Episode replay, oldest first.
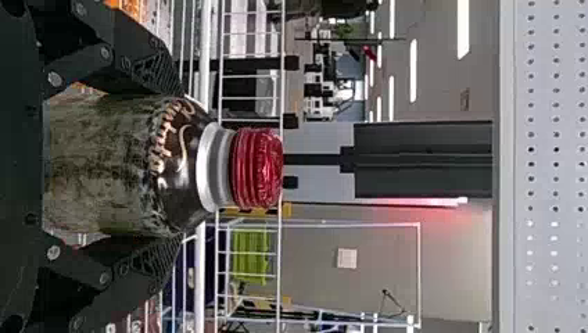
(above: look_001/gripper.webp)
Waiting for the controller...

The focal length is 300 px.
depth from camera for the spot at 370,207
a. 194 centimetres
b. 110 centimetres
a.

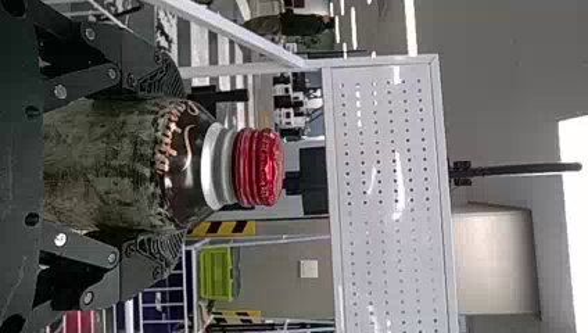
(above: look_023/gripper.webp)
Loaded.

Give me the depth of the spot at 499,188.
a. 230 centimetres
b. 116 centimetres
a.

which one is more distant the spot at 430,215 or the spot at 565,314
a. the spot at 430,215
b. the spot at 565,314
b.

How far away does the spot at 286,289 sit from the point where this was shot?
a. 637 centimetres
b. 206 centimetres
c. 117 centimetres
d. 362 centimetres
b.

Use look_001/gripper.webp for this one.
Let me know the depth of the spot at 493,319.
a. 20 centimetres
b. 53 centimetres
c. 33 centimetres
c.

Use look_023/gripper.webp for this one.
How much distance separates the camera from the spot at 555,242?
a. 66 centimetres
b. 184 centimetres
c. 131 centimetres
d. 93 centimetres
b.

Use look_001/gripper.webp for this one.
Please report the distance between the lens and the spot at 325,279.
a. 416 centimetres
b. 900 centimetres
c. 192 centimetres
c.

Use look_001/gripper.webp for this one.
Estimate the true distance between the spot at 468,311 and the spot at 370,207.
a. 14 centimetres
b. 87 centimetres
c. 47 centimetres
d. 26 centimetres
b.

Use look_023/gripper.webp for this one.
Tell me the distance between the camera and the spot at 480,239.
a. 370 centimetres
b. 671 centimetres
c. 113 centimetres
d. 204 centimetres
d.

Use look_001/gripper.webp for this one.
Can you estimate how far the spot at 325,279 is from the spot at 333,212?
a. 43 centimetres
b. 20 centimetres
a.

